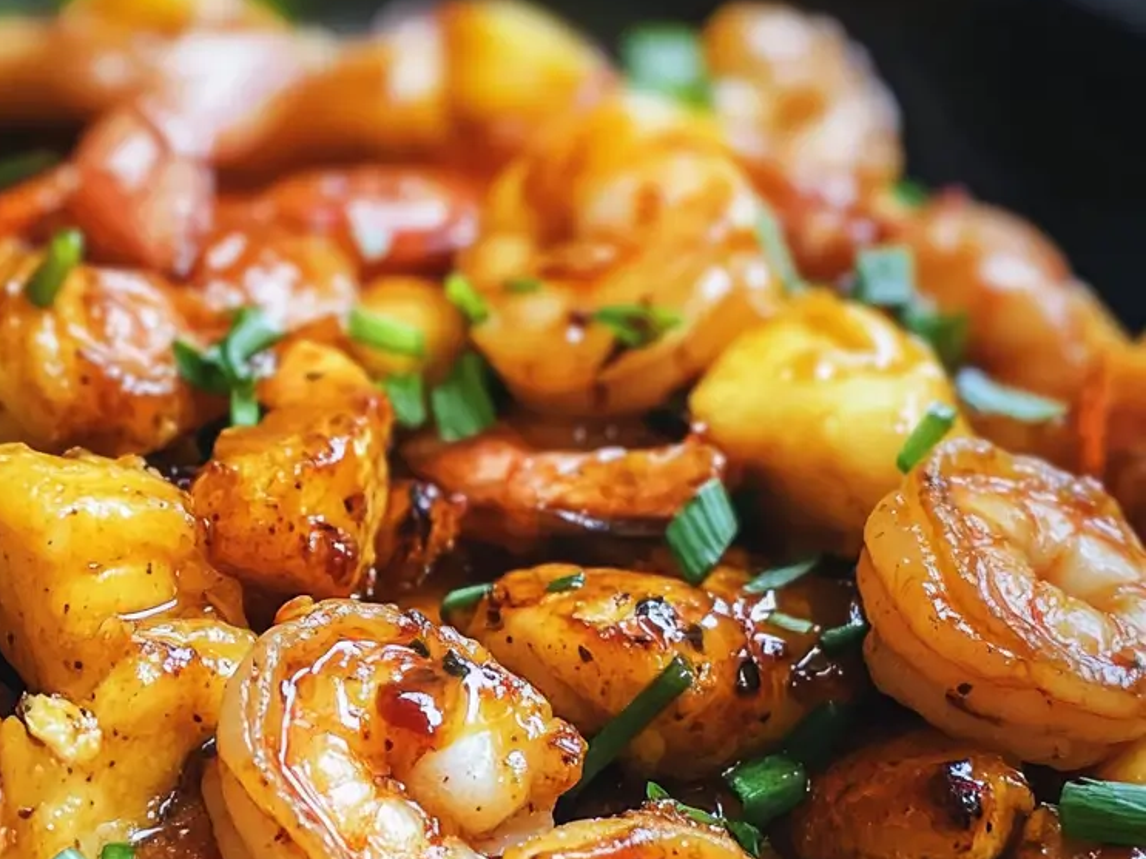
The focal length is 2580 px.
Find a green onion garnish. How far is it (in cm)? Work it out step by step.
Location: (633, 720)
Edges: (571, 790), (685, 663)
Apparent span = sqrt((685 - 571)^2 + (790 - 663)^2) = 171 px
Physical span: about 1.8 cm
Distance = focal length * physical span / apparent span = 2580 * 1.8 / 171 = 27.2 cm
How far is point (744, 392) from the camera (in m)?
0.291
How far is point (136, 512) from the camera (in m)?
0.263
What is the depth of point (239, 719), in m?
0.244
